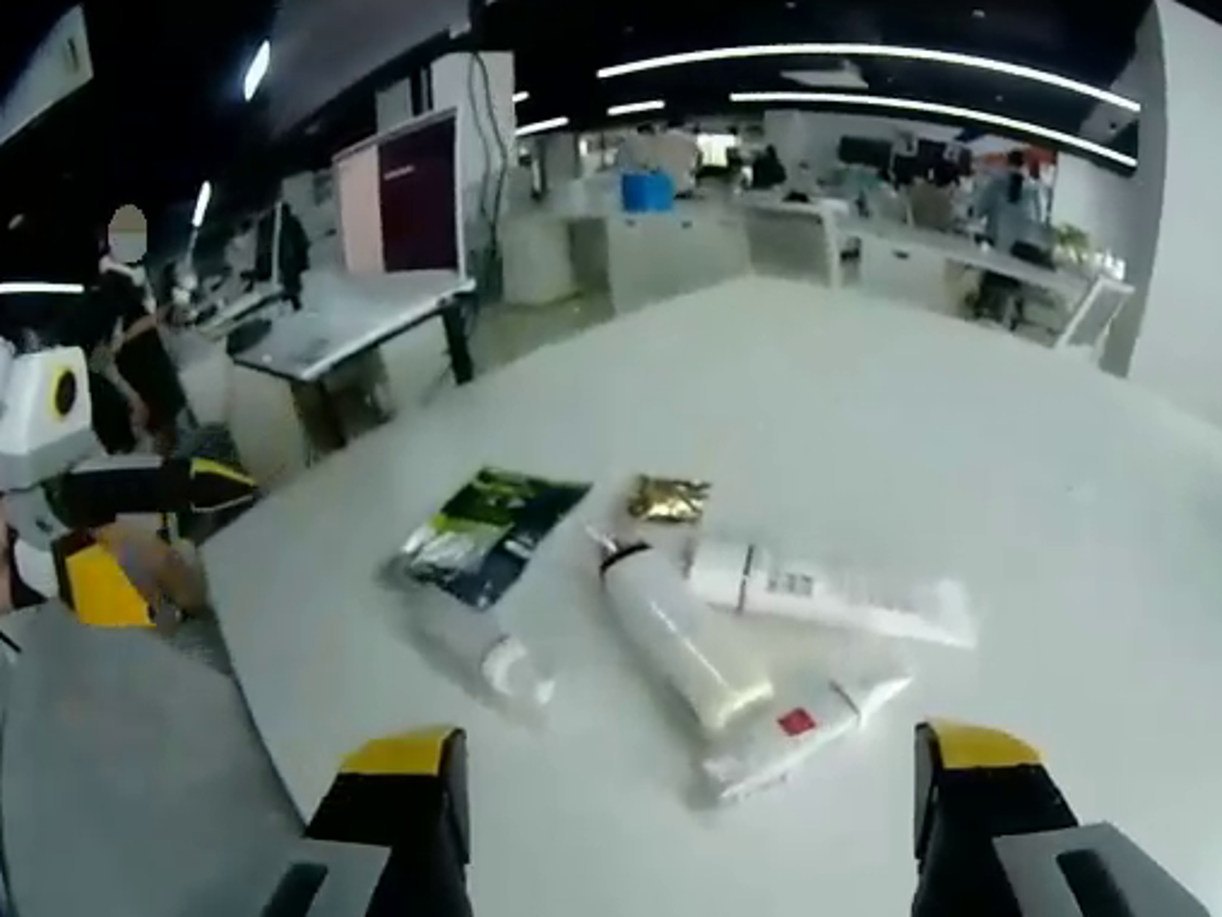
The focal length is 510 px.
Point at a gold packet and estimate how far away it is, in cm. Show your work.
Location: (667, 501)
Edges: (629, 497), (703, 506)
Span in the image = √((703 - 629)² + (506 - 497)²) = 75 px
Actual span ≈ 6.1 cm
Distance from the camera = focal length × actual span / span in the image = 510 × 6.1 / 75 = 41.5 cm
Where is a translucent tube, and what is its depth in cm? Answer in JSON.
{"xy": [667, 636], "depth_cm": 26.2}
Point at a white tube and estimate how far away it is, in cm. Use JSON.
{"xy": [831, 598], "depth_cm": 29.5}
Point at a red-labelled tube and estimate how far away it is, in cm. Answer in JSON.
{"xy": [797, 737], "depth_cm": 21.9}
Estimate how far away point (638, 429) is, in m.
0.515
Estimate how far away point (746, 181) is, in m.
4.830
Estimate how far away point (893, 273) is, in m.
2.016
